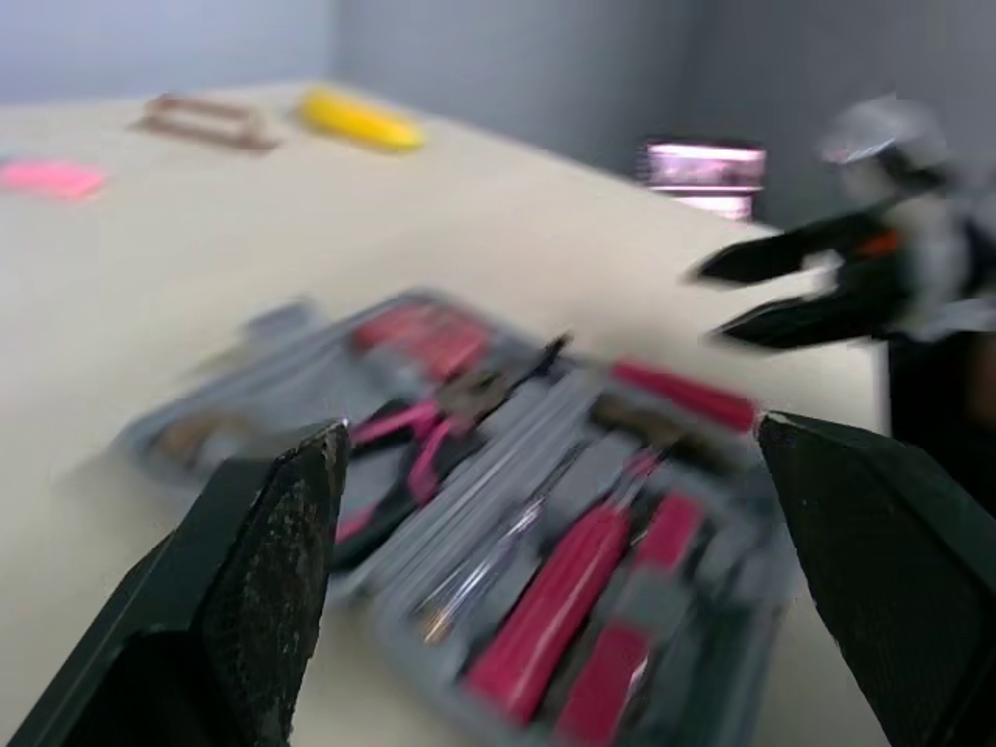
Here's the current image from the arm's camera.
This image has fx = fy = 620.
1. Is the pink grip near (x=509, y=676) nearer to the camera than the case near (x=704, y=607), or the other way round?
pink grip
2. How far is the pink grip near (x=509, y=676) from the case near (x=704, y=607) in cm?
8.6
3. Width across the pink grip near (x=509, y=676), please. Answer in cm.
2.1
